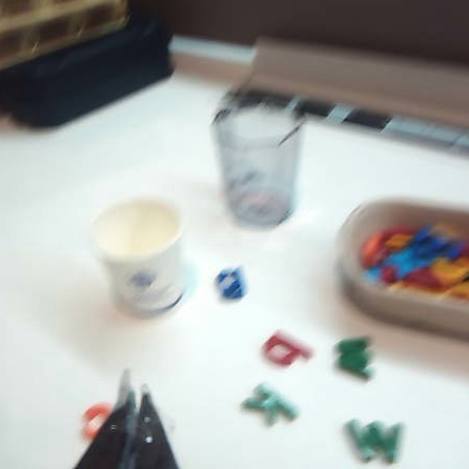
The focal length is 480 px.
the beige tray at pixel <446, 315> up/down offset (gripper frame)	14.7 centimeters down
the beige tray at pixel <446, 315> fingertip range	29.9 centimeters
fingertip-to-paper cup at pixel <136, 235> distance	30.9 centimeters
